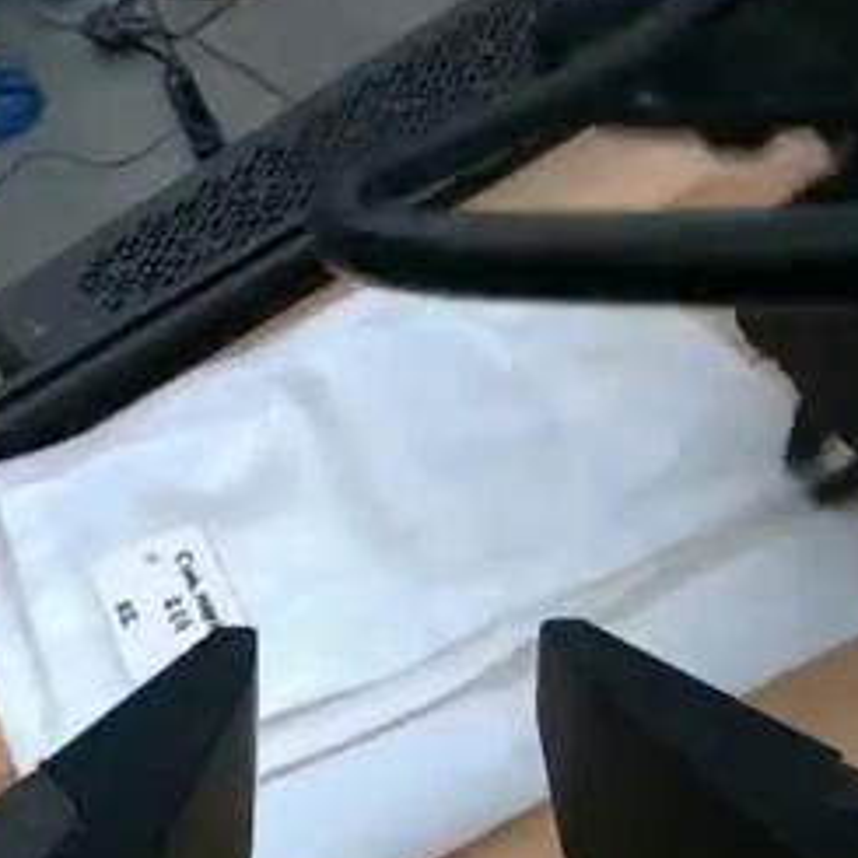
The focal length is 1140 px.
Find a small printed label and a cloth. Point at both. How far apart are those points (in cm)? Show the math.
Small printed label: at (159, 579), depth: about 34.0 cm
Cloth: at (453, 471), depth: about 34.6 cm
Difference across the image: about 9.4 cm
Depth difference = 34.6 - 34.0 = 0.6 cm
Distance = sqrt(difference across the image^2 + depth difference^2) = sqrt(9.4^2 + 0.6^2) = 9.4 cm
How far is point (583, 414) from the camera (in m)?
0.349
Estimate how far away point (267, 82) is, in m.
1.960
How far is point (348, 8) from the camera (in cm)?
207.3
